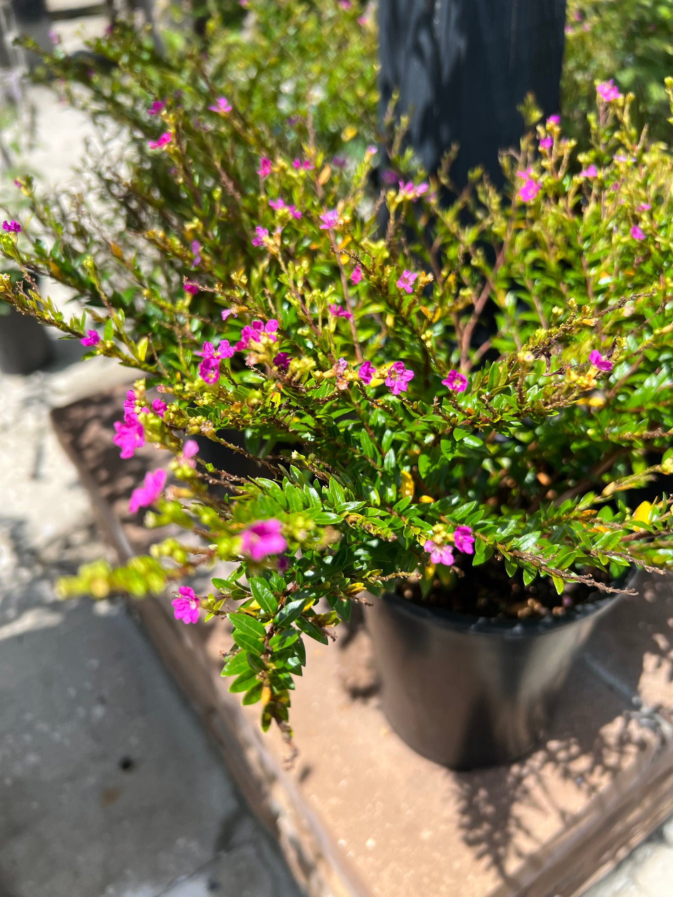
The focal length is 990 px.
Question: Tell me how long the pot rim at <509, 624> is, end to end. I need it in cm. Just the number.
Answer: 14.9

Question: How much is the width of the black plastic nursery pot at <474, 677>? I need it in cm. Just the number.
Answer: 12.6

